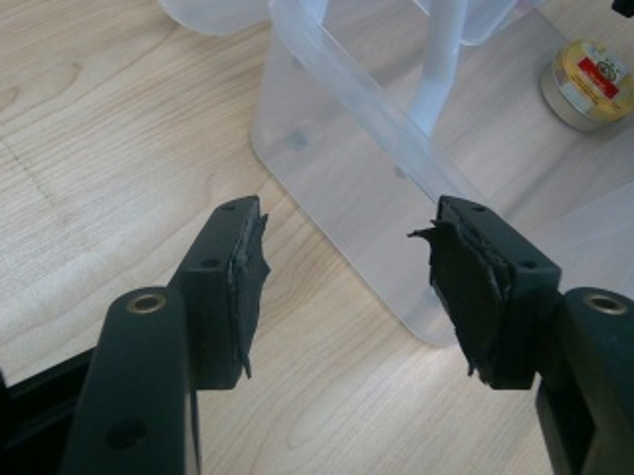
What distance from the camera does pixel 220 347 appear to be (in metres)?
0.08

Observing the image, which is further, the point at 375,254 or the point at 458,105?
the point at 458,105

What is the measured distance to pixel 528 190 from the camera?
0.29 meters

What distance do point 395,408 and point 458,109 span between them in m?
0.21

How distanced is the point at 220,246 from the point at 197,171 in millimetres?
157

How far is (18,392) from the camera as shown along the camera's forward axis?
0.06 meters

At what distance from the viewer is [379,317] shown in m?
0.23

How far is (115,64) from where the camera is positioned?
0.24 meters

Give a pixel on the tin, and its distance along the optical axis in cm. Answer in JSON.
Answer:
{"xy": [587, 84], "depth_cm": 31.3}

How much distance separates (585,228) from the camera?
0.740ft

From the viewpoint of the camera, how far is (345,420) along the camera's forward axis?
20.6cm

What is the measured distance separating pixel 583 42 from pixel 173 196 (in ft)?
1.08

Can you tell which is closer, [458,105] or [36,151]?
[36,151]

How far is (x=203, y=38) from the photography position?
26.4 cm

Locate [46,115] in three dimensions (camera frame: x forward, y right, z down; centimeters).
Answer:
(22.0, -13.9, -6.3)

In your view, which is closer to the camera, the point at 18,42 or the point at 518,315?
the point at 518,315

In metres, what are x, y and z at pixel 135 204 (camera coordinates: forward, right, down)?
(0.216, -0.091, -0.016)

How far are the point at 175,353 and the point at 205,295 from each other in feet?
0.06
